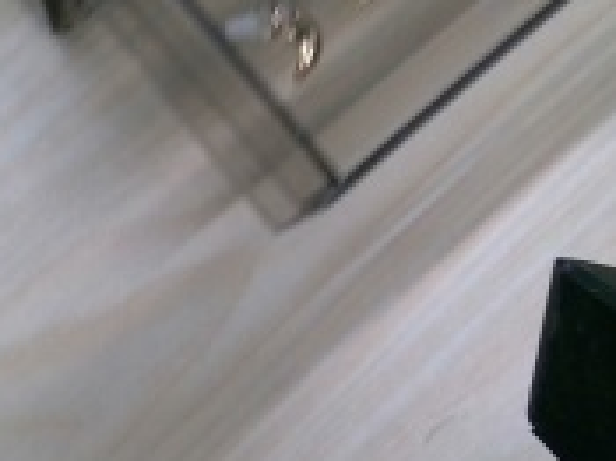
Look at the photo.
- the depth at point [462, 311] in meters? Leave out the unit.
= 0.187
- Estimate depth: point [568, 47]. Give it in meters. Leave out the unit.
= 0.202
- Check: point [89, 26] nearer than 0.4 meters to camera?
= Yes.
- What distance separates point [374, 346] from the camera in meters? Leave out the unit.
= 0.182
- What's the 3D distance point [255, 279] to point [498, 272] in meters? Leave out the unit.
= 0.058
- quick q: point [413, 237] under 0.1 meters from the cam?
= No.
